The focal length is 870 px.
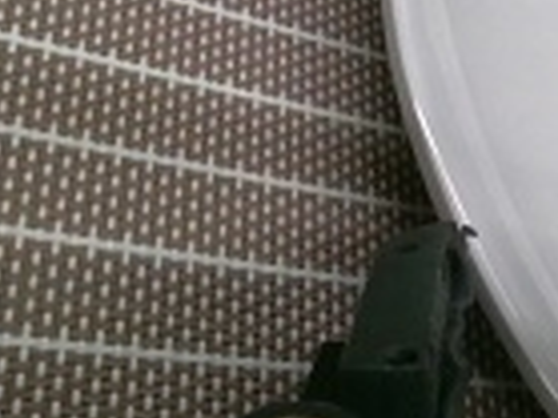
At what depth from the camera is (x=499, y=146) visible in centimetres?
12.4

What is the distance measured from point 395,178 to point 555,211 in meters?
0.024

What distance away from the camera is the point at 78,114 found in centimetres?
11.8

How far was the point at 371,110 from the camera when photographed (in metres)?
0.134

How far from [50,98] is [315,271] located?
39 mm

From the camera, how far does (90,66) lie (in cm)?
12.2

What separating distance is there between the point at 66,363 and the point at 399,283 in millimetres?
42

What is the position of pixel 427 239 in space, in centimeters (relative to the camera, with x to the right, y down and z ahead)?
(1.6, 0.3, 9.2)

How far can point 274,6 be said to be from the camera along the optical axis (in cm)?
13.6

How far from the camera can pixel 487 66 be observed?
0.432ft

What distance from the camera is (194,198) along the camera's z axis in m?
0.118

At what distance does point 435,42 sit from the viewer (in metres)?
0.109

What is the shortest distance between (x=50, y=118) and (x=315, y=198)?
0.034 meters

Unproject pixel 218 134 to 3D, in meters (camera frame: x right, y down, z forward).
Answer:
(-0.007, -0.010, 0.124)

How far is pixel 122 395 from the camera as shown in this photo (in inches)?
4.12

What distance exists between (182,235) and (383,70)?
4.4cm

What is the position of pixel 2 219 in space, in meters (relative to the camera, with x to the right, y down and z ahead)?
(-0.031, 0.001, 0.110)

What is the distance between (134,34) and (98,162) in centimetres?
2.1
